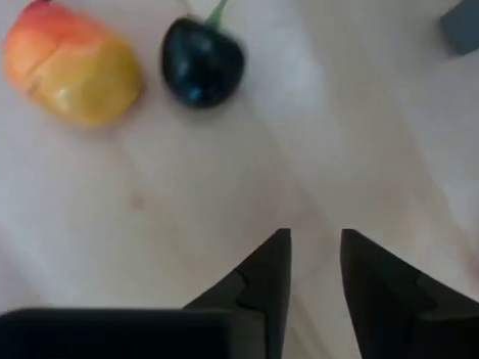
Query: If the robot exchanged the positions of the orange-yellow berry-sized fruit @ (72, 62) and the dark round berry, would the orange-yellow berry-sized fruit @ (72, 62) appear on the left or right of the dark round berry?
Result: Right.
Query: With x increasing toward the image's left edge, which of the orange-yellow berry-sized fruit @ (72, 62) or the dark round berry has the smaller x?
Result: The dark round berry.
